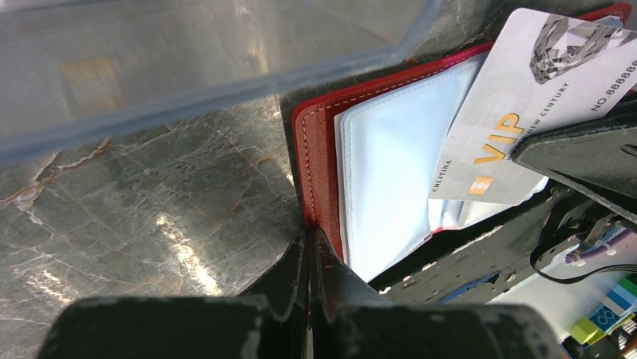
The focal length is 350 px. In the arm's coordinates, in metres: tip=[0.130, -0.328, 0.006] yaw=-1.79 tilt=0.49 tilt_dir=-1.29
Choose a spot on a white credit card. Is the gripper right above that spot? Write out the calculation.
White credit card: pixel (566, 63)
Where the gripper would land: (307, 233)
Offset right in the picture ≈ 0.089 m
Offset up in the picture ≈ 0.069 m
Picture right, in the arm's axes = (cos(yaw), sin(yaw)) = (cos(-1.79), sin(-1.79)) = (-0.217, -0.976)
Picture up, in the arm's axes = (-sin(yaw), cos(yaw)) = (0.976, -0.217)
Move = offset right * picture right + offset up * picture up = 0.089 * (-0.217, -0.976) + 0.069 * (0.976, -0.217) = (0.048, -0.102) m
New position = tip + move = (0.130, -0.328) + (0.048, -0.102) = (0.178, -0.430) m
Distance to move = sqrt(0.048^2 + (-0.102)^2) = 0.113 m
Lined up (within 0.02 m)? 0.113 >= 0.02, so no
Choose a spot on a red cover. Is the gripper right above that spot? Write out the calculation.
Red cover: pixel (314, 113)
Where the gripper would land: (307, 233)
Offset right in the picture ≈ 0.001 m
Offset up in the picture ≈ 0.057 m
Picture right, in the arm's axes = (cos(yaw), sin(yaw)) = (cos(-1.79), sin(-1.79)) = (-0.217, -0.976)
Picture up, in the arm's axes = (-sin(yaw), cos(yaw)) = (0.976, -0.217)
Move = offset right * picture right + offset up * picture up = 0.001 * (-0.217, -0.976) + 0.057 * (0.976, -0.217) = (0.055, -0.013) m
New position = tip + move = (0.130, -0.328) + (0.055, -0.013) = (0.185, -0.341) m
Distance to move = sqrt(0.055^2 + (-0.013)^2) = 0.057 m
Lined up (within 0.02 m)? 0.057 >= 0.02, so no
